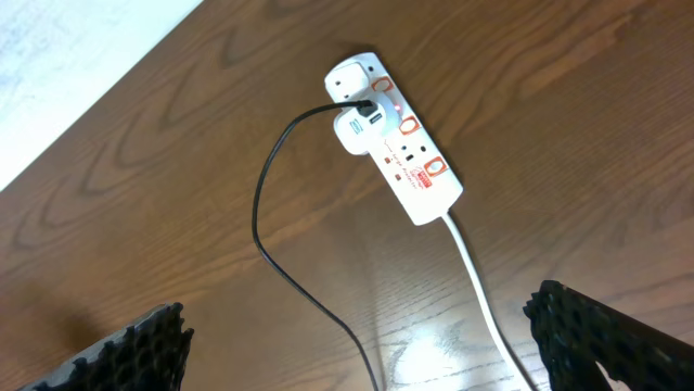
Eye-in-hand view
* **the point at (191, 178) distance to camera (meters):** 0.506
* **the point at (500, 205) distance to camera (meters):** 0.384
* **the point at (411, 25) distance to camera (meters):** 0.404
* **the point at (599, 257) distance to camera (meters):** 0.358
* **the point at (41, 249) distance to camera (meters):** 0.609
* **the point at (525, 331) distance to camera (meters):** 0.382
